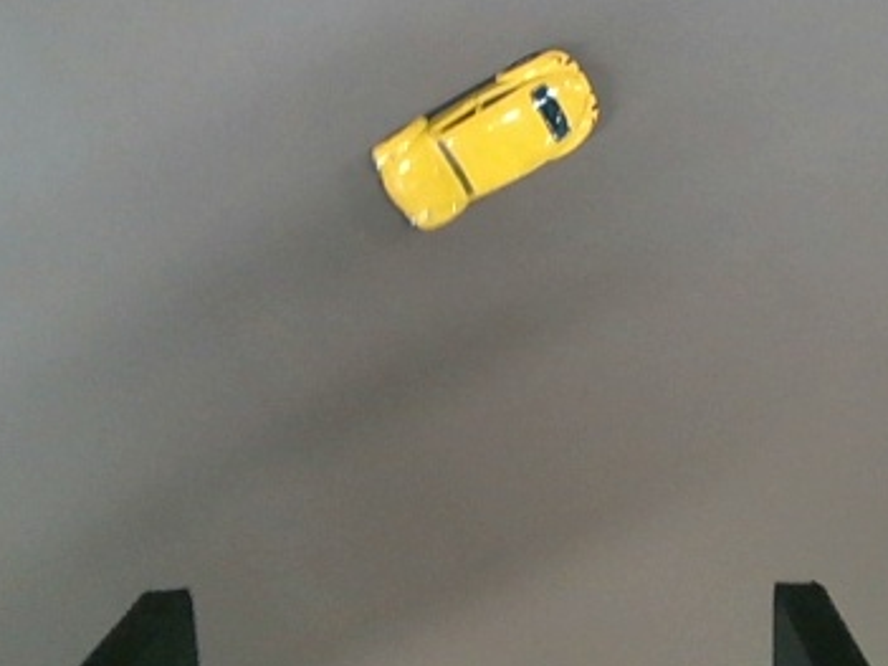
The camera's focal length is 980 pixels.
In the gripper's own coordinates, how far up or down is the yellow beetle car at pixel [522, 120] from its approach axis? Up 3.2 in
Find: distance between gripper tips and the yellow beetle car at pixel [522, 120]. About 11.6 in
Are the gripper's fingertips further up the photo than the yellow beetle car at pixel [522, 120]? No
